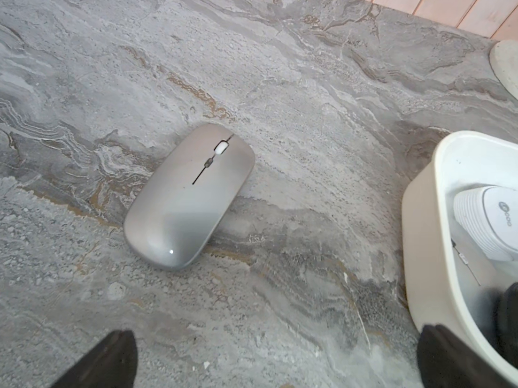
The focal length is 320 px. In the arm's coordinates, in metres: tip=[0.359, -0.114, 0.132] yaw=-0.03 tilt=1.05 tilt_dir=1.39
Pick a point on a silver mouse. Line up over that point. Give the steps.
Silver mouse: at (188, 196)
Where the gripper would land: (229, 356)
Offset right in the picture ≈ -0.038 m
Offset up in the picture ≈ 0.085 m
Picture right, in the arm's axes = (cos(yaw), sin(yaw)) = (cos(-0.03), sin(-0.03)) = (1.000, -0.030)
Picture up, in the arm's axes = (-sin(yaw), cos(yaw)) = (0.030, 1.000)
Move = offset right × picture right + offset up × picture up = -0.038 × (1.000, -0.030) + 0.085 × (0.030, 1.000) = (-0.035, 0.086) m
Target = tip + move = (0.359, -0.114) + (-0.035, 0.086) = (0.324, -0.028) m
Distance to move = √((-0.035)² + 0.086²) = 0.093 m
Lined up to begin with (within 0.02 m)? 0.093 ≥ 0.02, so no
